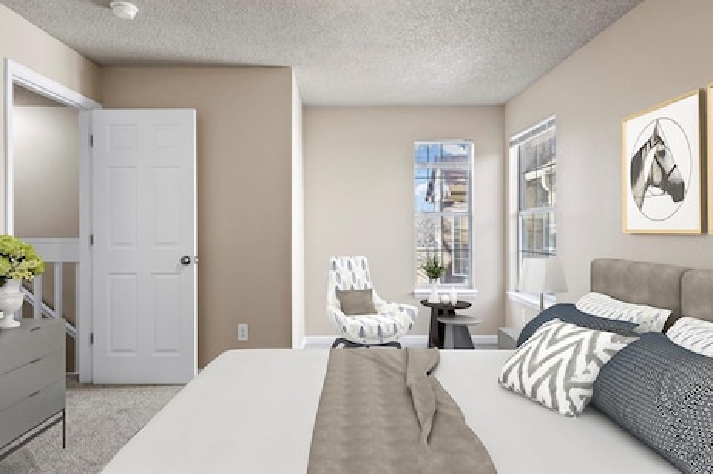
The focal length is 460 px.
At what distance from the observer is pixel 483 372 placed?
2.30 meters

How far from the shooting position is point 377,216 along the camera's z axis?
5.25 metres

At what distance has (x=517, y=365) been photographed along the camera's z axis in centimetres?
203

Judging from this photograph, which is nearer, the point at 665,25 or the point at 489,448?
the point at 489,448

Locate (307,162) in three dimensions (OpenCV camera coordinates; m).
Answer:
(-0.56, -0.84, 5.24)

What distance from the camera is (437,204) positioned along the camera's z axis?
5341mm

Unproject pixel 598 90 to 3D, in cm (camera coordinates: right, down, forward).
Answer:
(169, -103, 328)

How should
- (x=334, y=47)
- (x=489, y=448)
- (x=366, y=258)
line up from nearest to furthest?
(x=489, y=448)
(x=334, y=47)
(x=366, y=258)

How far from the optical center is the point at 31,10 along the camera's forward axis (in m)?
2.82

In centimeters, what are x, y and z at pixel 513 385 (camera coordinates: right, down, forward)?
(66, 63, 201)

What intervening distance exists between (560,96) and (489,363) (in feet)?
8.23

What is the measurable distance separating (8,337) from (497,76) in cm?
404

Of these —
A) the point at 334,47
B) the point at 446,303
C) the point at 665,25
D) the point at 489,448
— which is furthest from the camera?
the point at 446,303

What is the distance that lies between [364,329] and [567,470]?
107 inches

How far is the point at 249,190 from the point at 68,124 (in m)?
2.02

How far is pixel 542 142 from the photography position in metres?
4.49

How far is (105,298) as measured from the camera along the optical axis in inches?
149

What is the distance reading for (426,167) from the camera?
210 inches

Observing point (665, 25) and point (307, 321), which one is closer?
point (665, 25)

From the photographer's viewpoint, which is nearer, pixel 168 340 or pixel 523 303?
pixel 168 340

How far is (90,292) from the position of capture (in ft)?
12.5

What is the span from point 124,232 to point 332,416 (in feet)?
9.35

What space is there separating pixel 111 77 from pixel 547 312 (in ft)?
12.7
